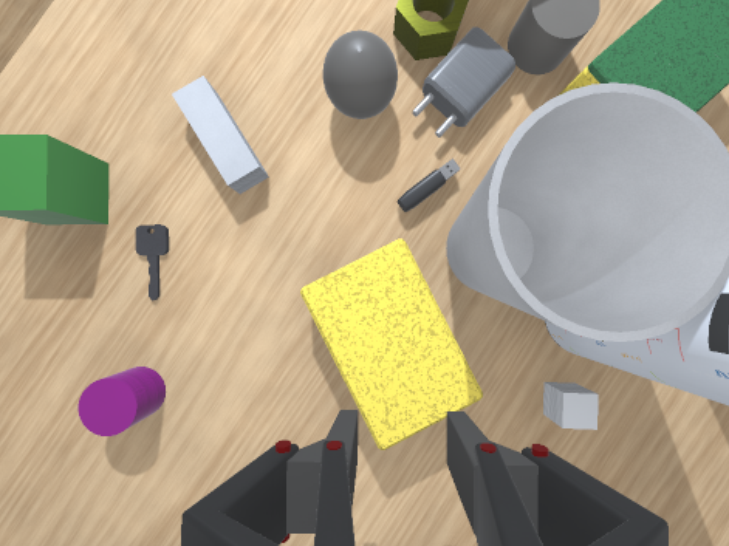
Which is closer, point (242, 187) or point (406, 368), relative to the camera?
point (406, 368)

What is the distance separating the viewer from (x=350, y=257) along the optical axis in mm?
202

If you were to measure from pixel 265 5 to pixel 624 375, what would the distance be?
0.330 metres

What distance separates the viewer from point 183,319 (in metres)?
0.202

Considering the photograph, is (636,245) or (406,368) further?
(406,368)

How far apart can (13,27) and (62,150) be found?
1.303 ft

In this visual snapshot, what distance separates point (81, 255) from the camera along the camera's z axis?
0.204 metres

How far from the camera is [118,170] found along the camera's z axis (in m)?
0.206

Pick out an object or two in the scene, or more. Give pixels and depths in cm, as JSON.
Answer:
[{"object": "ball", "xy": [359, 75], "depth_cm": 16.5}, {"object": "cup", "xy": [604, 215], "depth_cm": 14.3}, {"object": "block", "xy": [570, 406], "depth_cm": 17.6}, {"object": "cylinder", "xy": [121, 401], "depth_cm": 17.5}, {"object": "key", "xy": [152, 251], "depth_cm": 20.0}, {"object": "plug", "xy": [427, 186], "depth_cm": 19.0}]

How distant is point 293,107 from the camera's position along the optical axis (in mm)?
206

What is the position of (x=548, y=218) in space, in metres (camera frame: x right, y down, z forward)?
(0.105, -0.031, 0.177)

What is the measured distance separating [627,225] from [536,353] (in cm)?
9.6

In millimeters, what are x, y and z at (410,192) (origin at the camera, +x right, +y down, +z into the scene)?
(29, -48, 190)

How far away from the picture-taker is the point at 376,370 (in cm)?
16.6

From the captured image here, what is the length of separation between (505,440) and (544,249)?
12.1 centimetres

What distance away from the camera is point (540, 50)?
0.607ft

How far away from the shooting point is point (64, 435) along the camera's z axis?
20.0 centimetres
